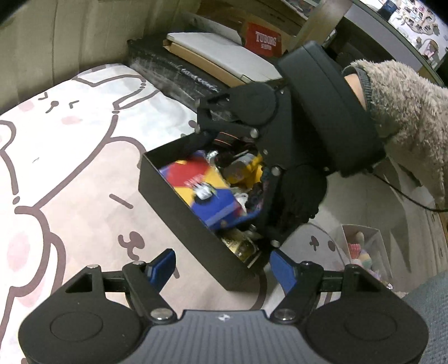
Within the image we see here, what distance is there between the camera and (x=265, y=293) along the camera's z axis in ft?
0.85

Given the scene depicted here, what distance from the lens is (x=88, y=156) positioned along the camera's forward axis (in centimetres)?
25.4

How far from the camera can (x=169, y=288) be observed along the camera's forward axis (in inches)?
8.55

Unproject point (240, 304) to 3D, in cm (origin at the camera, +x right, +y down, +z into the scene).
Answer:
(2.1, 12.6, 23.8)

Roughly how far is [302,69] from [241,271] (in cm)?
18.4

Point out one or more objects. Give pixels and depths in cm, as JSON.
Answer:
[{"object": "black storage box", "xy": [179, 207], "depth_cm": 21.1}]

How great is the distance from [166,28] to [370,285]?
0.70 metres

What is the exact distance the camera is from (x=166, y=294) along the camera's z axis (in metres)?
0.21

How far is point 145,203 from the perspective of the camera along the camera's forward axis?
0.26m

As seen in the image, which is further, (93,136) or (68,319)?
(93,136)

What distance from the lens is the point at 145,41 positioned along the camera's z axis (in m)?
0.37

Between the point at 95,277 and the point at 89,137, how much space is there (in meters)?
0.28

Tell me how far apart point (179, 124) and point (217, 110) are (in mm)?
193

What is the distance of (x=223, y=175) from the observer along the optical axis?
0.28 metres

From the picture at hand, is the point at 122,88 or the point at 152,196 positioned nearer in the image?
the point at 152,196

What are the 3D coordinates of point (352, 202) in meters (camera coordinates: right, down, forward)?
(0.580, -0.004, 0.804)

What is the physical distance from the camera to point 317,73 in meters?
0.09

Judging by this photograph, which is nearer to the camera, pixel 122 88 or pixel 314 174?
pixel 314 174
